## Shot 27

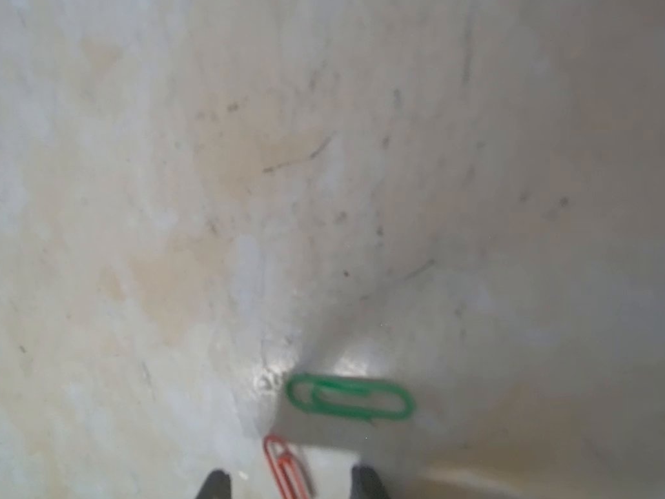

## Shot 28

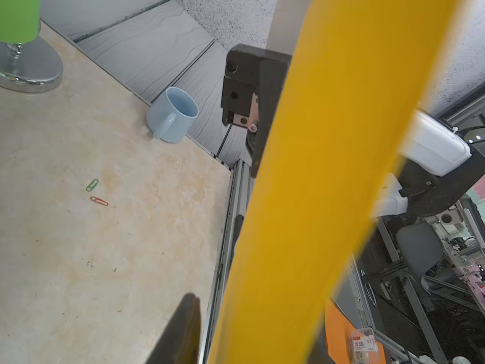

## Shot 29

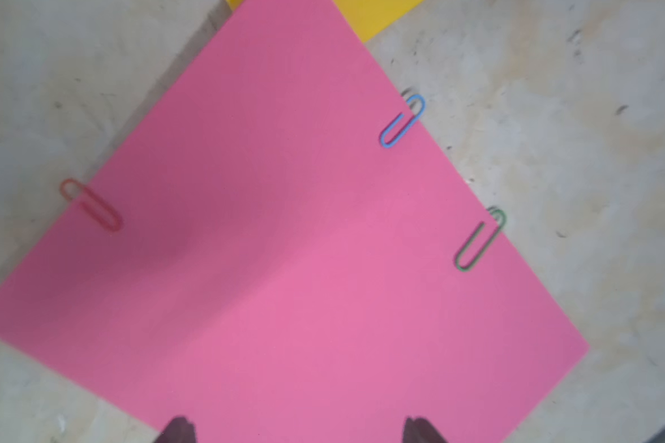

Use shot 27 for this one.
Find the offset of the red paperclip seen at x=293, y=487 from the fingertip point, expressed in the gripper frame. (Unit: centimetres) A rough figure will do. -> Looks like 0 cm to the left, 1 cm down and 0 cm forward.
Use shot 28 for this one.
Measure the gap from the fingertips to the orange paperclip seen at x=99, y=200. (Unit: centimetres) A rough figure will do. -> It's 38 cm.
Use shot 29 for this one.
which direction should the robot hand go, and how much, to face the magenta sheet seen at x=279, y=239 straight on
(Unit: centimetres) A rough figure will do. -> 0 cm to the left and 2 cm up should do it.
